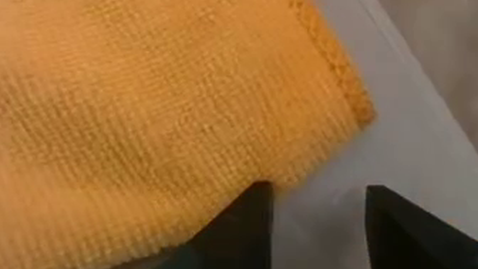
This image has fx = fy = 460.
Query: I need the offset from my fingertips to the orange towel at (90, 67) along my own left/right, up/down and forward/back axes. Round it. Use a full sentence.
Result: The three-part move needed to put the fingertips on the orange towel is 6 centimeters to the left, 3 centimeters up and 1 centimeter forward.
